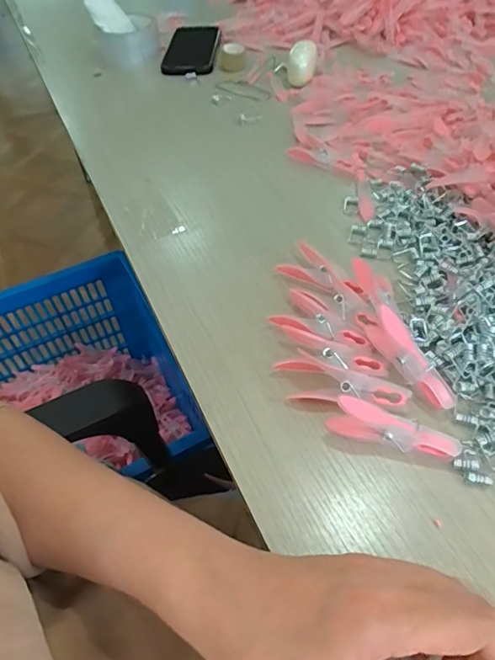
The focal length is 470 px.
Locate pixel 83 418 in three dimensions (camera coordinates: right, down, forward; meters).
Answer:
(-0.156, 0.085, 0.447)

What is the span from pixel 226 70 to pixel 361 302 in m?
0.446

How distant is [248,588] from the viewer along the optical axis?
206mm

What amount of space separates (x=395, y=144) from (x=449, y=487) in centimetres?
37.1

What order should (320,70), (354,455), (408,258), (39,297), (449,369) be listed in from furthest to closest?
1. (39,297)
2. (320,70)
3. (408,258)
4. (449,369)
5. (354,455)

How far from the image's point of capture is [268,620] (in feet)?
0.629

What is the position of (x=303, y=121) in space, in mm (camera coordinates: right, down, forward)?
(66, -244, 551)

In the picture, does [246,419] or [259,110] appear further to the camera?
[259,110]

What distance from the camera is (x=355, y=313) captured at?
357 millimetres

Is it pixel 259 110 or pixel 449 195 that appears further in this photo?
pixel 259 110

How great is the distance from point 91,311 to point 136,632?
0.696 metres

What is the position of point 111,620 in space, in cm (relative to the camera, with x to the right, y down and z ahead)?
(-8.4, 17.9, 29.0)

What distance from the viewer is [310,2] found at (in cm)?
74.8

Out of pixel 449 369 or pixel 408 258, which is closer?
pixel 449 369

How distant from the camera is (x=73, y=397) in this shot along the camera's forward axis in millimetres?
457

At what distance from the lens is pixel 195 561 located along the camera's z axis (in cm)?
22.2

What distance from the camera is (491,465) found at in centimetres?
28.9

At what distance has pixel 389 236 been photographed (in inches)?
16.61

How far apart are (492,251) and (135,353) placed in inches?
31.36

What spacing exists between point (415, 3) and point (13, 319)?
2.749ft

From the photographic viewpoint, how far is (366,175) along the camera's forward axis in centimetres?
47.9

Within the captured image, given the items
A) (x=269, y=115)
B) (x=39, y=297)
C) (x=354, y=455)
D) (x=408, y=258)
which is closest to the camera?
(x=354, y=455)

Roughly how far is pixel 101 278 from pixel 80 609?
0.668 meters
